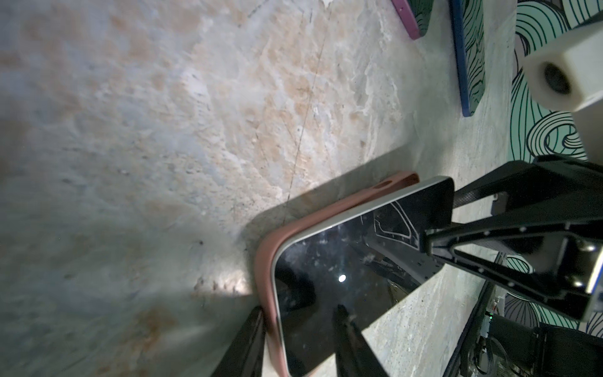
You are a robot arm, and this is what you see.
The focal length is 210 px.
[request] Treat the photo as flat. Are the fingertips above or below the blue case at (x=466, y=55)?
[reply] Below
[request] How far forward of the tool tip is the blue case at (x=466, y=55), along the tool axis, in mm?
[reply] Roughly 196 millimetres
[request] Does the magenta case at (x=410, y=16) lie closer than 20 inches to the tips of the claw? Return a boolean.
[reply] True
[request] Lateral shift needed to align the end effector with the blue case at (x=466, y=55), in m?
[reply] 0.182 metres to the right
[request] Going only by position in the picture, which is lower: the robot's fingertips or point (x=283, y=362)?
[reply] Point (x=283, y=362)
